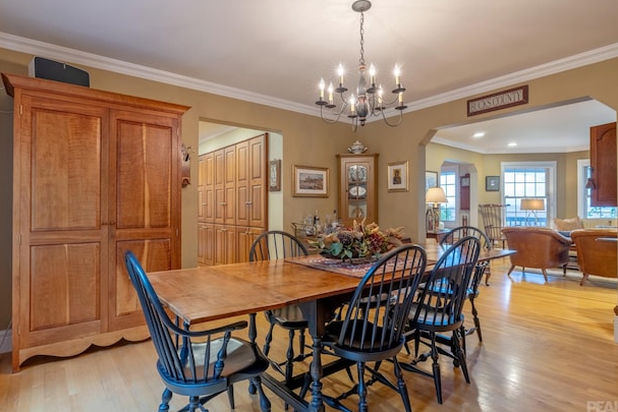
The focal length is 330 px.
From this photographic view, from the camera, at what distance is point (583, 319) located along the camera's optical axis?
11.1 ft

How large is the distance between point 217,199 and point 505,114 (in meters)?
4.56

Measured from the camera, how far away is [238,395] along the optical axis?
6.82ft

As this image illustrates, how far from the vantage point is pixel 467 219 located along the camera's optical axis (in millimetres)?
7881

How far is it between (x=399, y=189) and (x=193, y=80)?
2.91 metres

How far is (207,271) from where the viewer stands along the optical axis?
6.68 feet

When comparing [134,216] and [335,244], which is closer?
[335,244]

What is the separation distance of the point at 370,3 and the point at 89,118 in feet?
7.31

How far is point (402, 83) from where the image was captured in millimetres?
3725

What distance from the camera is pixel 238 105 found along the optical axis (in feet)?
12.9

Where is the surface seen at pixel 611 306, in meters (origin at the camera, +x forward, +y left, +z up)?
(3.80, -3.42, -1.14)

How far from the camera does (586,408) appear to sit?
1918 millimetres

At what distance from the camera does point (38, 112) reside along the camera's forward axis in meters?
2.38

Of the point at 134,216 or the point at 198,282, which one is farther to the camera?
the point at 134,216

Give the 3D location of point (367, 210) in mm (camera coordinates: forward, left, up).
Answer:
(4784, -830, -59)

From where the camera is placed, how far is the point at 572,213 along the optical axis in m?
7.74

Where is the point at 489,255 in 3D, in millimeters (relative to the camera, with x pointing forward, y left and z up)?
(2483, -1336, -370)

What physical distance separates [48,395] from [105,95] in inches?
83.0

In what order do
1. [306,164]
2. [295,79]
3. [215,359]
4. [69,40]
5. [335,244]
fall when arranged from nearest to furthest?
1. [215,359]
2. [335,244]
3. [69,40]
4. [295,79]
5. [306,164]

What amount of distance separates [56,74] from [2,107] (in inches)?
23.9

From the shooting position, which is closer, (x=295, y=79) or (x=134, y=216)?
(x=134, y=216)

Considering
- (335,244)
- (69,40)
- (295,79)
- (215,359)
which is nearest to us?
(215,359)

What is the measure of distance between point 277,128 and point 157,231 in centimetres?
209
